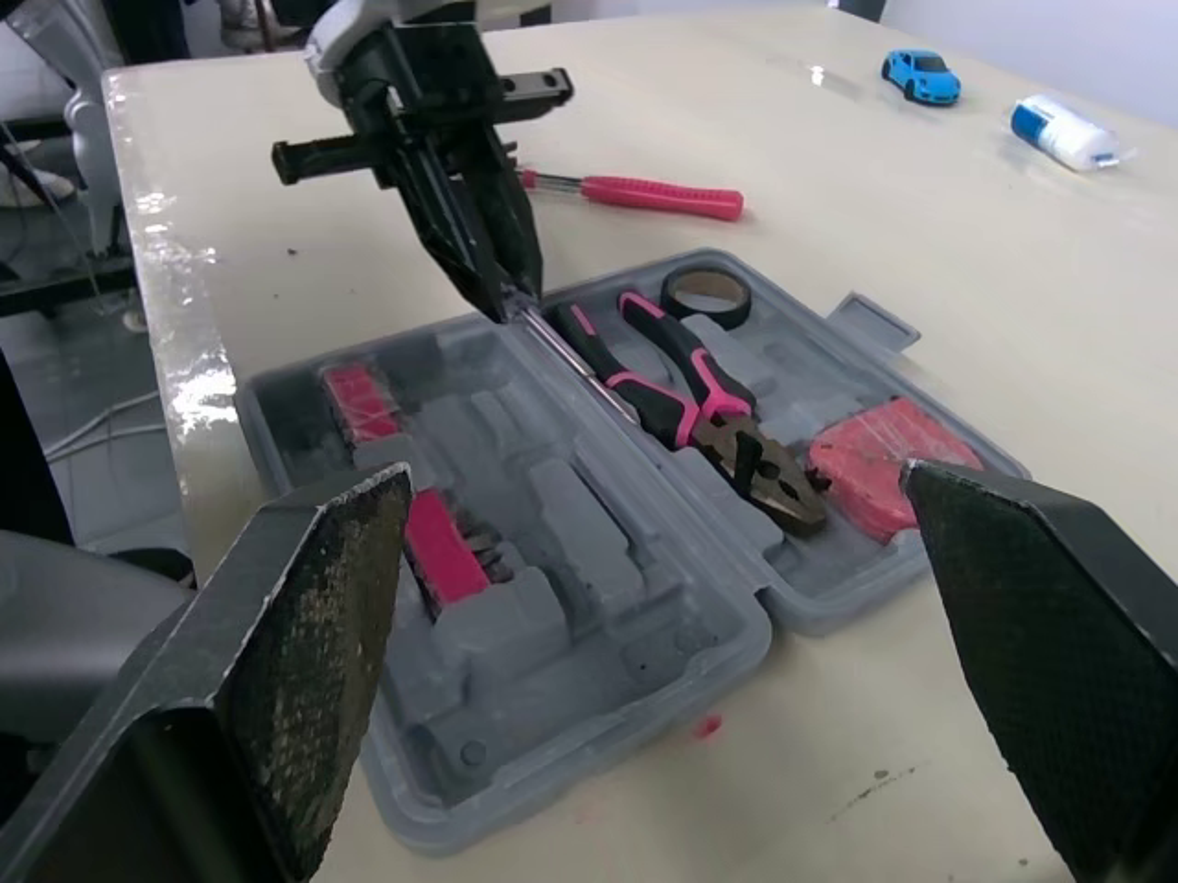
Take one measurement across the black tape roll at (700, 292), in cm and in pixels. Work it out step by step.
Real span ≈ 4.3 cm
Edges: (663, 284), (749, 304)
Span in the image = sqrt((749 - 663)^2 + (304 - 284)^2) = 88 px
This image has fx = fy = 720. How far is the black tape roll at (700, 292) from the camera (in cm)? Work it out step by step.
Distance = focal length * real span / span in the image = 720 * 4.3 / 88 = 35.2 cm
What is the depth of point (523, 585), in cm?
22.3
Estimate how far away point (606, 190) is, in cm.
44.7
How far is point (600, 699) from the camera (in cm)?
21.5
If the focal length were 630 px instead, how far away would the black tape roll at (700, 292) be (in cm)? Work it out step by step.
Distance = focal length * real span / span in the image = 630 * 4.3 / 88 = 30.8 cm
